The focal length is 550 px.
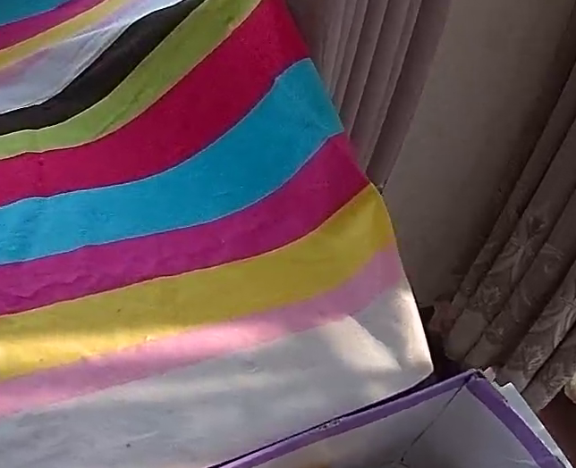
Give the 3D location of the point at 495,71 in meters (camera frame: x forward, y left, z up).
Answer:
(0.761, -0.316, 0.249)

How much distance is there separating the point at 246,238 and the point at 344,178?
3.13 inches

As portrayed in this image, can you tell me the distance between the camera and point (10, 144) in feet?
1.346

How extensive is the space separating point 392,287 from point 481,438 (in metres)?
0.114

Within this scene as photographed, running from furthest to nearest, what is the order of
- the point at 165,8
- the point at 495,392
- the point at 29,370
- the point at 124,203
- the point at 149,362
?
the point at 165,8
the point at 124,203
the point at 495,392
the point at 149,362
the point at 29,370

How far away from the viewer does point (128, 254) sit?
1.102 ft

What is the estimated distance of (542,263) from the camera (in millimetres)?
880

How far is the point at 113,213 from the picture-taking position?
36.6cm

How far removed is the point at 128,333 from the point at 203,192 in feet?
0.464

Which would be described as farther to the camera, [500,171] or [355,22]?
[500,171]

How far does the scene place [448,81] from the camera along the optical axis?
730mm

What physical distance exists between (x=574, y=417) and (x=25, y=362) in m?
1.126

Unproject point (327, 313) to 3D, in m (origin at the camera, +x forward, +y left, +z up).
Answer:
(0.340, -0.025, -0.048)

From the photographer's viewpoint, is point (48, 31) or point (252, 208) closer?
point (252, 208)

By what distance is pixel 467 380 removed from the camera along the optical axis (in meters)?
0.320

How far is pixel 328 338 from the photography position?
1.062 feet

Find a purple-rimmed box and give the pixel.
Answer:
[543, 431]

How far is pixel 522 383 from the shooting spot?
37.77 inches
